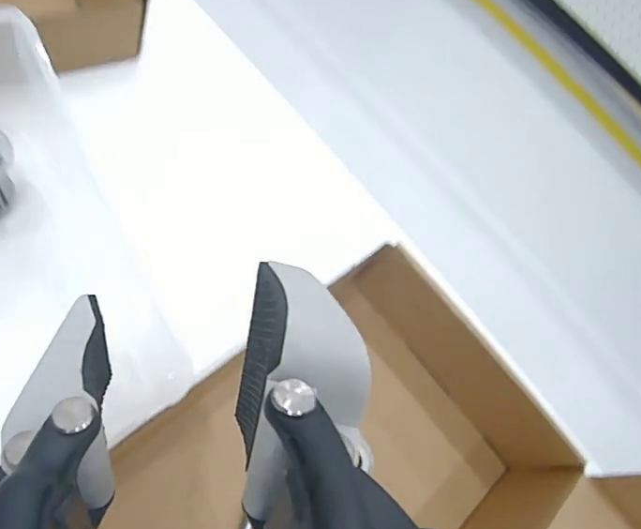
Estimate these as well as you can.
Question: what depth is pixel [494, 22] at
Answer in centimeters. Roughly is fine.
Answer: Around 172 centimeters.

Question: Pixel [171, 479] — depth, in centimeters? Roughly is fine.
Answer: Around 29 centimeters.

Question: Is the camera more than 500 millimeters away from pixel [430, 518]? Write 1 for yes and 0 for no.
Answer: 0

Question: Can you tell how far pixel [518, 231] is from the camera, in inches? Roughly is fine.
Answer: Around 54 inches.

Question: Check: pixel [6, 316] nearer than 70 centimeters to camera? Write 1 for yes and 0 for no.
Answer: 1

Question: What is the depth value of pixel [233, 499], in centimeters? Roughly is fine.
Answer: Around 30 centimeters.

